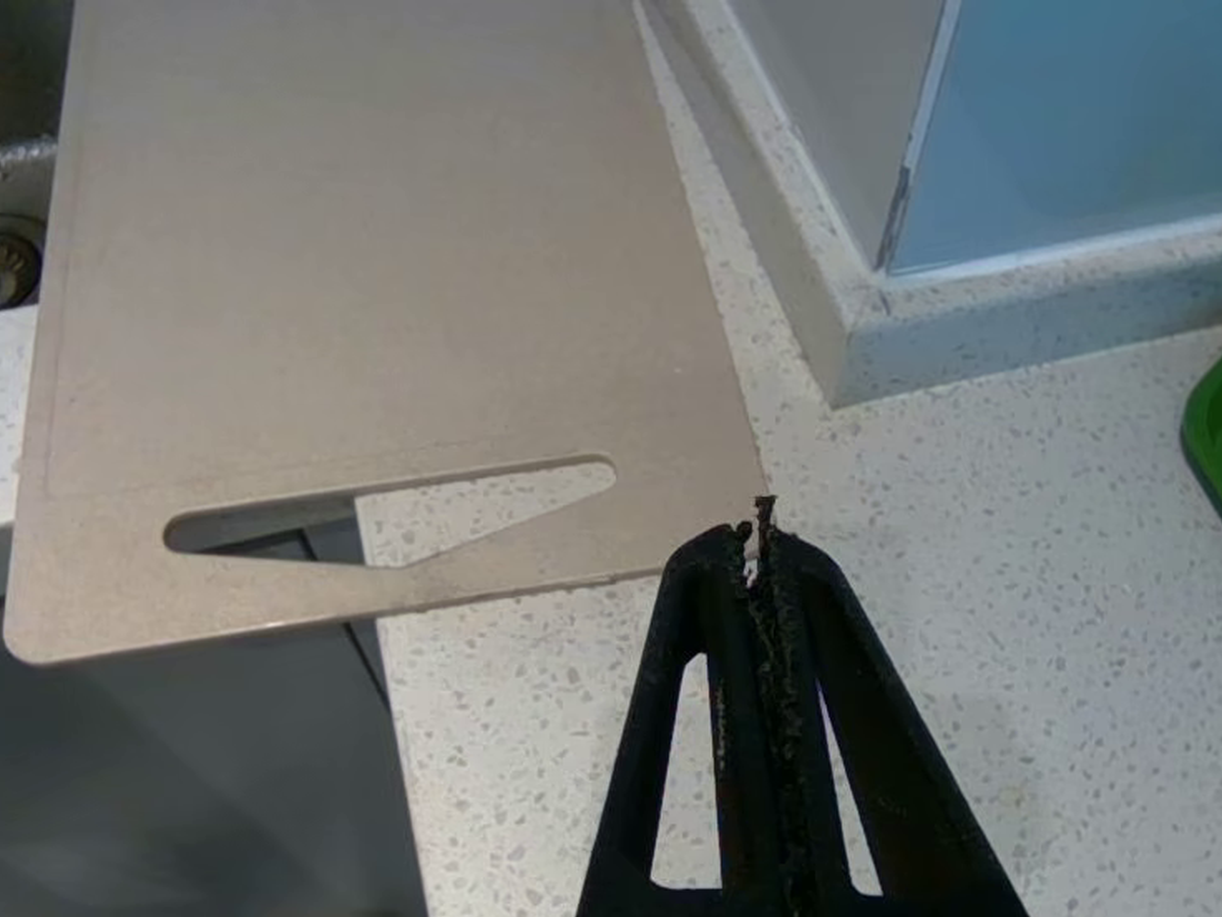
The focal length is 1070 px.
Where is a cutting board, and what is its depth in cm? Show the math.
Location: (381, 301)
Endpoints: (39, 331), (721, 331)
Span in the image = 721 − 39 = 682 px
Real span ≈ 24.5 cm
Distance = focal length × real span ÷ span in the image = 1070 × 24.5 ÷ 682 = 38.4 cm
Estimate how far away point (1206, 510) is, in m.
0.359
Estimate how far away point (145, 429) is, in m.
0.363
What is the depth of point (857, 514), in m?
0.356
